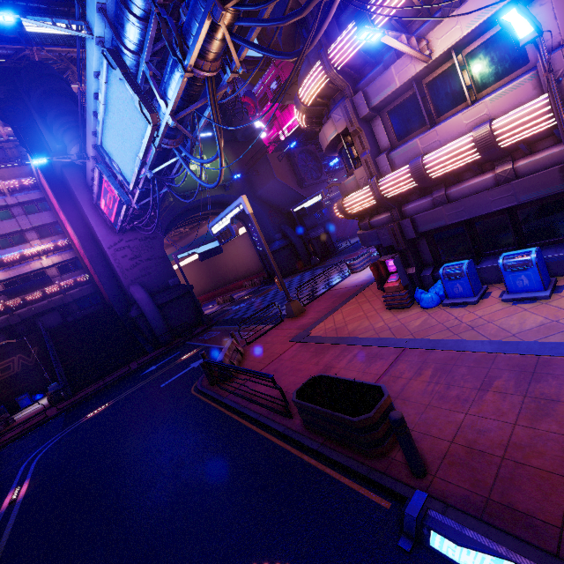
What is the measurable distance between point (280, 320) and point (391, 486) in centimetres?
1177

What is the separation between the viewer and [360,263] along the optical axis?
19594 millimetres

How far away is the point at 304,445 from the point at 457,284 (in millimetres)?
6810

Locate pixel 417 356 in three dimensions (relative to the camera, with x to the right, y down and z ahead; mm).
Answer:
(3515, 1935, 7328)

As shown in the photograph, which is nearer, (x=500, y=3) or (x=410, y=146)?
(x=500, y=3)

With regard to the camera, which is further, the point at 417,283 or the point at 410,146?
the point at 417,283

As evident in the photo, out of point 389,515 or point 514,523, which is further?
point 389,515

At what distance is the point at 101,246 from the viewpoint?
25.6 metres

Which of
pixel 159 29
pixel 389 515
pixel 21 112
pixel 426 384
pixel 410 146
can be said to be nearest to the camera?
pixel 389 515

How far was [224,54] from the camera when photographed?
666 inches

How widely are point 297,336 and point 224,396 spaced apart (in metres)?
4.08

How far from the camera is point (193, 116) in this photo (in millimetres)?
13430

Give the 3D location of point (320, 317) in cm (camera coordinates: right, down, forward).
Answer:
(188, 175, 1380)

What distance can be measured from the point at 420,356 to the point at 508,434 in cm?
293

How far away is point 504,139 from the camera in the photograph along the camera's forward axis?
23.9 ft

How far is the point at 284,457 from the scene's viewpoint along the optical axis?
6.23 m

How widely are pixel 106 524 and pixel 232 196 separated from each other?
3125 cm

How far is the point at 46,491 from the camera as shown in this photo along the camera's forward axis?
948cm

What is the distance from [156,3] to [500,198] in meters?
12.6

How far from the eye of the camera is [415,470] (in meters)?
4.30

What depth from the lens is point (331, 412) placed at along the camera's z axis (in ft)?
17.4

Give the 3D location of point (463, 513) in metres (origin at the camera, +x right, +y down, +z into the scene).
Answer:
(2.35, 3.00, 3.65)

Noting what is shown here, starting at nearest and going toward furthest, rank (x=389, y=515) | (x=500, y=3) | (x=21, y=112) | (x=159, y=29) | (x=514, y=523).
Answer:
(x=514, y=523)
(x=389, y=515)
(x=500, y=3)
(x=159, y=29)
(x=21, y=112)
